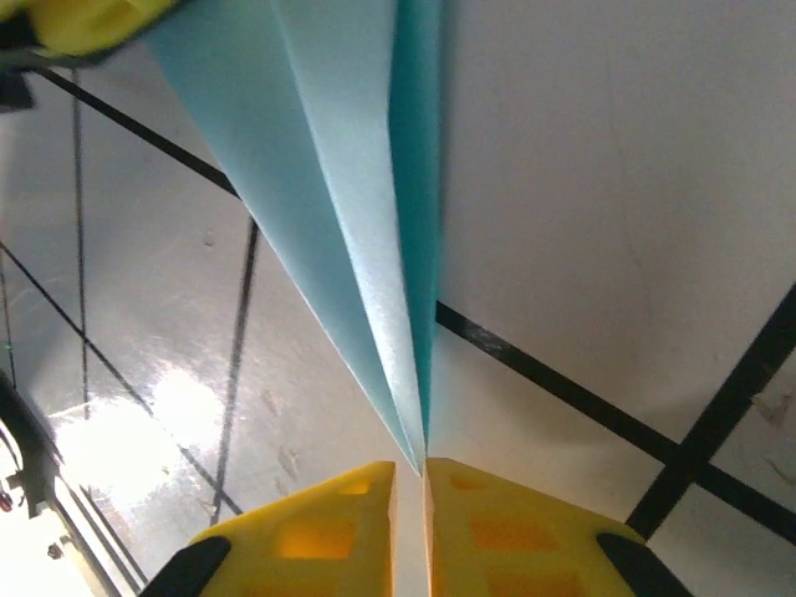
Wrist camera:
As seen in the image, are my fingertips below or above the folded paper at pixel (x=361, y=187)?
below
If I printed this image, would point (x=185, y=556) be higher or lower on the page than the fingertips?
lower
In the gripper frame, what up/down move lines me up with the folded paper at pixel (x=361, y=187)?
up by 2 in
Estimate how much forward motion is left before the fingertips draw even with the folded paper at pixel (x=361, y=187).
~1 in
